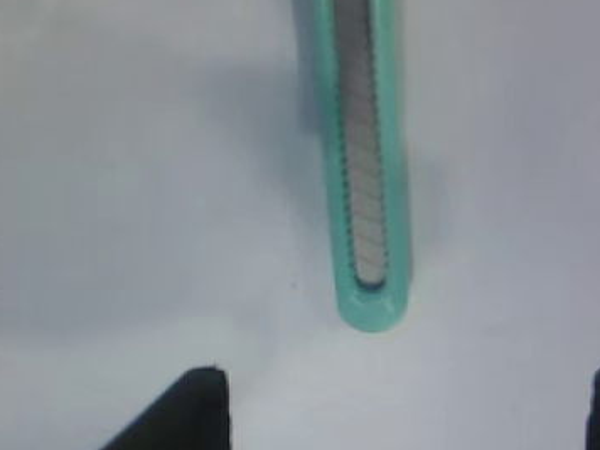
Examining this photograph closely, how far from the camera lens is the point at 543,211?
164 mm

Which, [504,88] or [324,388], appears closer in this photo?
[504,88]

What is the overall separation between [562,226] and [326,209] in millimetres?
48

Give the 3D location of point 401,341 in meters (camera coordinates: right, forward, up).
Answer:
(0.022, 0.179, -0.025)

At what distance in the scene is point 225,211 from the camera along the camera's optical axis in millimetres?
172

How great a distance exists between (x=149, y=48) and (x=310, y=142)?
0.035m

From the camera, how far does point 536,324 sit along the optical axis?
17.3 cm

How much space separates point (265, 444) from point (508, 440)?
5.5 cm

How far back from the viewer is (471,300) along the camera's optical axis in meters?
0.173

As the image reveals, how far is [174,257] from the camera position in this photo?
177mm

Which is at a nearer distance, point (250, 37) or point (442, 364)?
point (250, 37)

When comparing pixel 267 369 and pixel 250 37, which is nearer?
pixel 250 37

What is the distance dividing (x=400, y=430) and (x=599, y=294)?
0.178 feet

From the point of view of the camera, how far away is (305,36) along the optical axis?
0.516 ft

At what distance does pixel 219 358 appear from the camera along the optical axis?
0.185m

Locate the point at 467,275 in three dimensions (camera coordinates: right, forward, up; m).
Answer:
(0.035, 0.171, -0.011)

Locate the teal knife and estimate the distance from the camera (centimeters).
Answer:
(363, 85), 15.4 centimeters

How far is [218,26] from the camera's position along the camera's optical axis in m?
0.158
